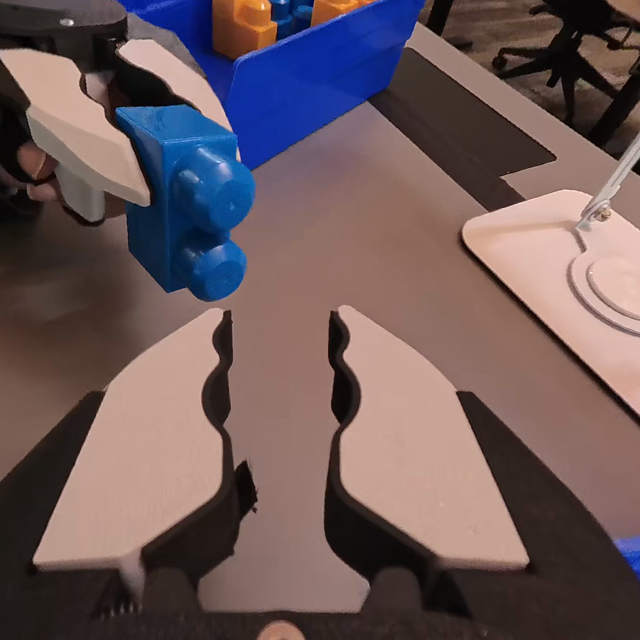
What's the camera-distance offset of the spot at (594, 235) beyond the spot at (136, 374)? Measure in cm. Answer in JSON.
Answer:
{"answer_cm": 30}
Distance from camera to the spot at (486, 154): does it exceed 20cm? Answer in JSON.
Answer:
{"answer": true}
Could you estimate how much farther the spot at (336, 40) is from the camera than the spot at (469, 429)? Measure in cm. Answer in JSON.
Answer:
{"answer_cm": 28}
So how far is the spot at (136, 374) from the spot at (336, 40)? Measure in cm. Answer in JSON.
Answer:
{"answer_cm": 36}
